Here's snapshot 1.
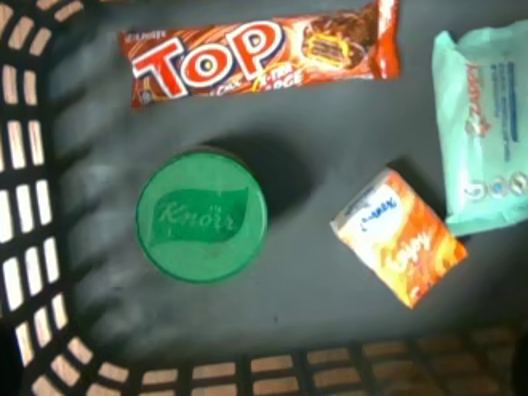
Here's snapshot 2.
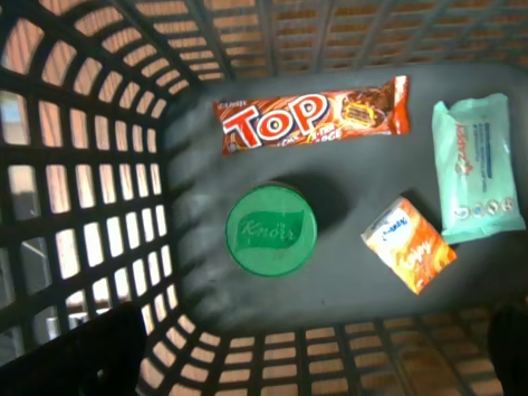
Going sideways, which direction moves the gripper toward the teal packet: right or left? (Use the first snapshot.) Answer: right
